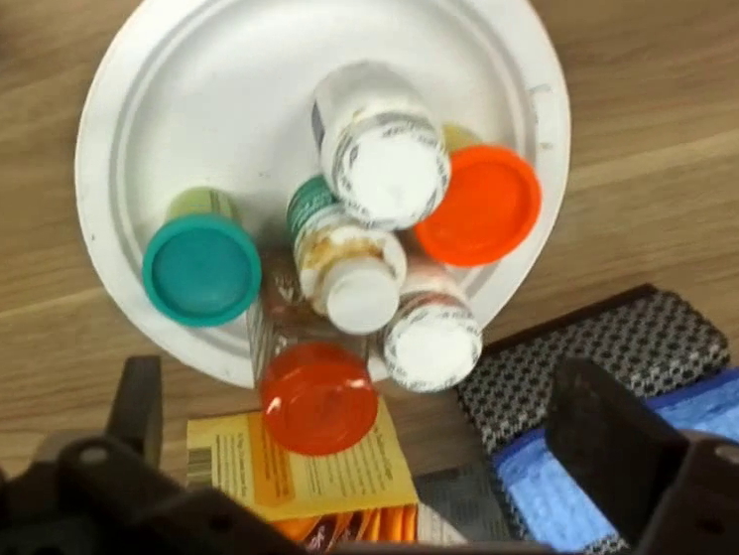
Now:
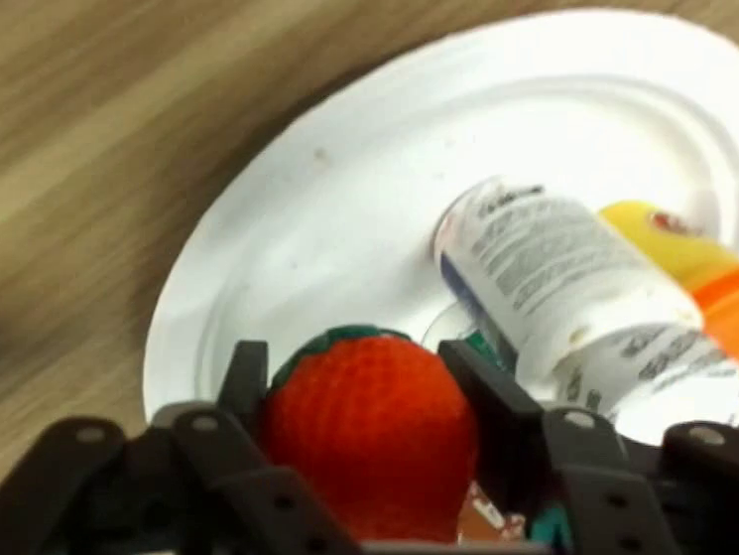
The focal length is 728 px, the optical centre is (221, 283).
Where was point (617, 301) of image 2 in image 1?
[393, 95]
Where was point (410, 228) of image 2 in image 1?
[300, 78]
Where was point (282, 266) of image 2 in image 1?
[206, 69]
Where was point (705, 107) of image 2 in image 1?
[505, 42]
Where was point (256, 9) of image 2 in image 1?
out of view
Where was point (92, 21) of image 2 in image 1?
out of view
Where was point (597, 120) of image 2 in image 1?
[439, 37]
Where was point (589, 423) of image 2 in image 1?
on the gripper
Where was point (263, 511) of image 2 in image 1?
on the gripper
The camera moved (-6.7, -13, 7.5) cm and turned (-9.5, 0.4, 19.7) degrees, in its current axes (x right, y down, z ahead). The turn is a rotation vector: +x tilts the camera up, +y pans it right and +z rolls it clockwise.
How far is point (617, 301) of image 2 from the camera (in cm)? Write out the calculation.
Same point in image 1: (393, 95)
Lens distortion: small
Corrected for the turn = (393, 95) rotated by (9.5, -0.4, -19.7) degrees = (299, -89)
Shift in y = -89 − 301 = -390 px
Pixels from centre = -89 − 283 = -372 px
Depth = (focal length × move down − pixels from centre × move ahead) / shift = (728 × (-13) − (-372) × 7.5) / (-390) = (-9464 − (-2790)) / (-390) = -6674 / (-390) = 17.1 cm
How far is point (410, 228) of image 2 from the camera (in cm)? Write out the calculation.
Same point in image 1: (300, 78)
Lens distortion: small
Corrected for the turn = (300, 78) rotated by (9.5, -0.4, -19.7) degrees = (200, -73)
Shift in y = -73 − 228 = -301 px
Pixels from centre = -73 − 283 = -356 px
Depth = (focal length × move down − pixels from centre × move ahead) / shift = (728 × (-13) − (-356) × 7.5) / (-301) = (-9464 − (-2670)) / (-301) = -6794 / (-301) = 22.6 cm
